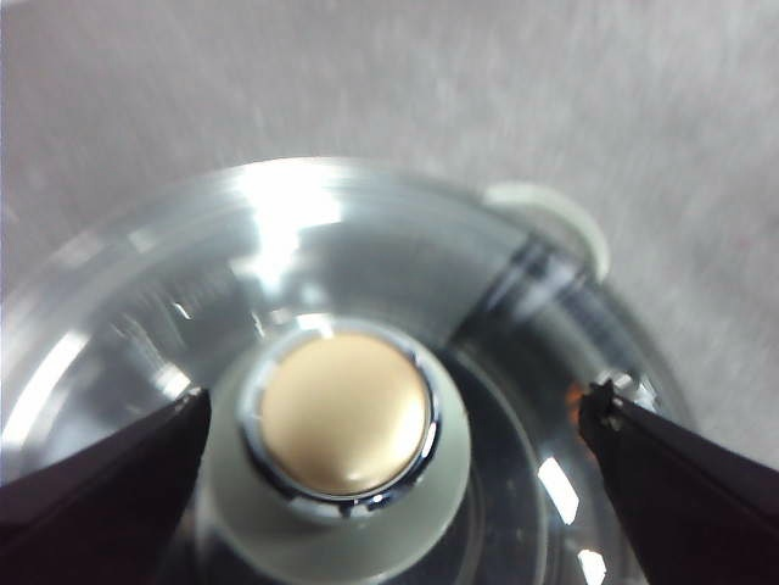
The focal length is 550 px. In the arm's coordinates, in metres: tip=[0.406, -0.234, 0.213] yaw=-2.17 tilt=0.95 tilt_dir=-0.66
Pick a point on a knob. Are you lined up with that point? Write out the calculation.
Knob: at (343, 416)
Where the gripper would land, going straight down: (396, 413)
Offset right in the image ≈ -0.013 m
Offset up in the image ≈ -0.002 m
Image right, in the arm's axes = (cos(yaw), sin(yaw)) = (cos(-2.17), sin(-2.17)) = (-0.564, -0.826)
Image up, in the arm's axes = (-sin(yaw), cos(yaw)) = (0.826, -0.564)
Move = offset right * image right + offset up * image up = -0.013 * (-0.564, -0.826) + (-0.002) * (0.826, -0.564) = (0.006, 0.012) m
Target = tip + move = (0.406, -0.234) + (0.006, 0.012) = (0.412, -0.222) m
Length of the move = sqrt(0.006^2 + 0.012^2) = 0.013 m
Lined up (within 0.02 m)? 0.013 < 0.02, so yes
